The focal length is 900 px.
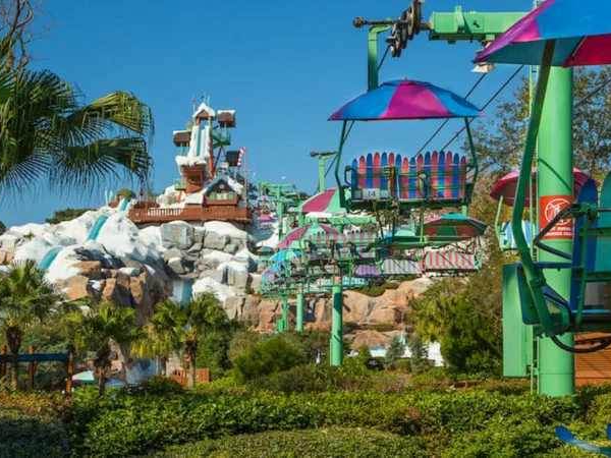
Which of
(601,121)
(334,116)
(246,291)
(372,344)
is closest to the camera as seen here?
(334,116)

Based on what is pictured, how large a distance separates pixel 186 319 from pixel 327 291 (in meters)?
10.2

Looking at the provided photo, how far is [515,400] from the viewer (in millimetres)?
11722

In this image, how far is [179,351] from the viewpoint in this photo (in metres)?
37.4

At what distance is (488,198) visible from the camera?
102 feet

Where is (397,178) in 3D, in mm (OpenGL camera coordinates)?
(1469, 804, -14263)

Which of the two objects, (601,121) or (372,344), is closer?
(601,121)

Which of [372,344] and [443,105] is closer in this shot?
[443,105]

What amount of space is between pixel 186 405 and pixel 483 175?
2491 centimetres

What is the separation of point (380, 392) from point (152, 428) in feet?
17.5

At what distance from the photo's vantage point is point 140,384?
19.4m

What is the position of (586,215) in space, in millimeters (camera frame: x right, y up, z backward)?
(1474, 72, -4661)

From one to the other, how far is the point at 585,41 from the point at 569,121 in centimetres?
655

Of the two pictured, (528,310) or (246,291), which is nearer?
(528,310)

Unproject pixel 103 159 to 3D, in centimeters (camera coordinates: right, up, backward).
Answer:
(-332, 115, -1493)

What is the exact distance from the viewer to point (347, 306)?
7429 centimetres

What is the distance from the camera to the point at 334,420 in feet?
40.0

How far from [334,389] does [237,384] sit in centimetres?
1375

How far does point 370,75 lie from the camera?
13.7 meters

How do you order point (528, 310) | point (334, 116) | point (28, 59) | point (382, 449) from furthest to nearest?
point (28, 59)
point (334, 116)
point (382, 449)
point (528, 310)

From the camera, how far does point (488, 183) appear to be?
3318cm

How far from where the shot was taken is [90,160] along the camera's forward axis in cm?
1448

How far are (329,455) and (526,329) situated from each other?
2528mm
